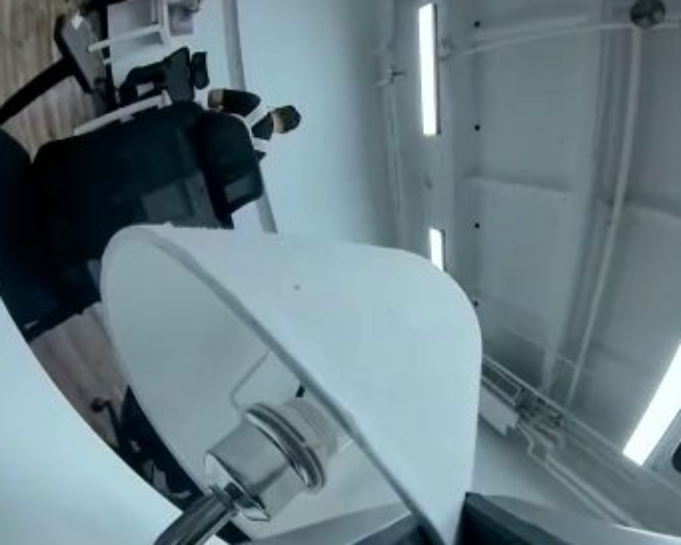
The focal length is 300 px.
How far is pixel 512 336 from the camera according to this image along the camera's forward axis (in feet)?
10.092

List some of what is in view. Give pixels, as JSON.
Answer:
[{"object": "bulb socket", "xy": [268, 460]}]

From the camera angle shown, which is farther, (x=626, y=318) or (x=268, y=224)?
(x=268, y=224)

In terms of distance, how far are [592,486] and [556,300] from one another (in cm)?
191.7

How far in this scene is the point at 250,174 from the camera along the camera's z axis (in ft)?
3.596

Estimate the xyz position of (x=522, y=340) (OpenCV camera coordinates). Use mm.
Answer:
(2016, 719, 2933)

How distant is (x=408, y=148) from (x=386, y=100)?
67.3 centimetres

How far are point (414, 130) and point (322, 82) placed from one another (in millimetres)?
1194

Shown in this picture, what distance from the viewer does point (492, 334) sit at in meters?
3.405

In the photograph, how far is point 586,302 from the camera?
212.9cm

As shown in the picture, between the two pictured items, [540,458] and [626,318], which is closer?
[626,318]

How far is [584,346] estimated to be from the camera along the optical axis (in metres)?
2.109

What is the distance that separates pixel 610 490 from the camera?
160.7cm

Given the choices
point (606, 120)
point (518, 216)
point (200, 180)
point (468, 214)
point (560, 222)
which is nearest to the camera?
point (200, 180)

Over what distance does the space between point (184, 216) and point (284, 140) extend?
294.5cm

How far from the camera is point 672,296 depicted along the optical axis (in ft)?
4.684

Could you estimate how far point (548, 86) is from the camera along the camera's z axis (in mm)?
2092

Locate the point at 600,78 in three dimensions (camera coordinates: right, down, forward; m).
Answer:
(1.677, -1.573, 1.584)
